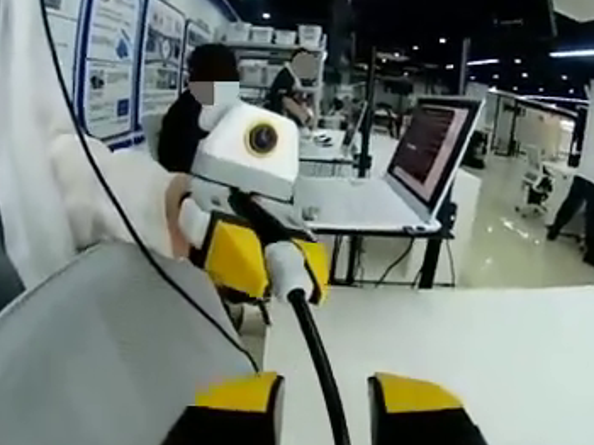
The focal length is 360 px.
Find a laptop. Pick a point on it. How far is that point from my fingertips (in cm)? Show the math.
Where the fingertips would meet: at (341, 378), depth ≈ 12.5 cm
Laptop: at (401, 202), depth ≈ 74.3 cm
Ahead = object depth - fingertip depth = 74.3 - 12.5 = 61.8 cm
Right of the fingertips ≈ 14.5 cm
Down from the fingertips ≈ -8.8 cm
Straight-line distance = sqrt(ahead^2 + right^2 + down^2) = sqrt(61.8^2 + 14.5^2 + (-8.8)^2) = 64.1 cm
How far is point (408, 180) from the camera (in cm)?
76.8
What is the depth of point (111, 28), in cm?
166.6
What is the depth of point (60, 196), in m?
0.257
